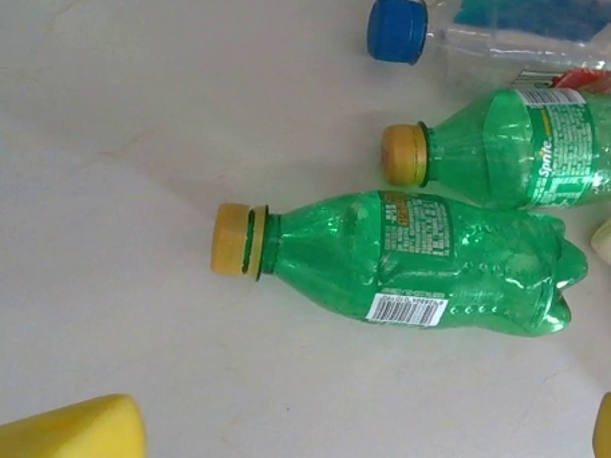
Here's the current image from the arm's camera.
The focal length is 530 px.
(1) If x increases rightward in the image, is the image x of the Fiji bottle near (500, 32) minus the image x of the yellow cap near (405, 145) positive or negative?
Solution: Positive
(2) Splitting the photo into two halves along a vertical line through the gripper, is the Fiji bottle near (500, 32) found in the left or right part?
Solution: Right
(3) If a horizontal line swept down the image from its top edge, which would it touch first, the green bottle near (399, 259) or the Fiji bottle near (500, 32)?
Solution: The Fiji bottle
